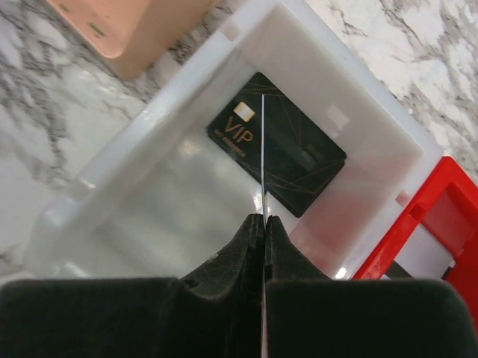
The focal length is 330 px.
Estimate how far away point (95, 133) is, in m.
0.194
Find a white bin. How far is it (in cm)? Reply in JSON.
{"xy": [153, 208], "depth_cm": 20.2}
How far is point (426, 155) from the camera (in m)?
0.163
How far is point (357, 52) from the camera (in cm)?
23.7
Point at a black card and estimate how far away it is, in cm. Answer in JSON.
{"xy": [305, 158], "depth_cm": 22.2}
